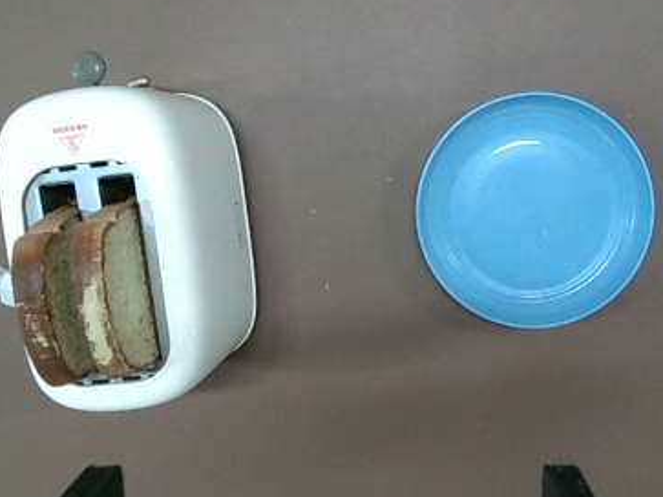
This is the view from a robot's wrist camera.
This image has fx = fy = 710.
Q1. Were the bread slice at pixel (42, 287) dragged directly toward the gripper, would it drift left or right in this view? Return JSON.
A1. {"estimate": "right"}

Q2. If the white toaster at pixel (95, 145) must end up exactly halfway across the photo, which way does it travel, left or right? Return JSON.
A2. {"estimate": "right"}

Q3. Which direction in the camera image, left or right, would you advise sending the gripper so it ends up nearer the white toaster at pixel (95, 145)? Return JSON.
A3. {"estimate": "left"}

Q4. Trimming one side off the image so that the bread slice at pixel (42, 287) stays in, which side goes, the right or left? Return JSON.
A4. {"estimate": "right"}

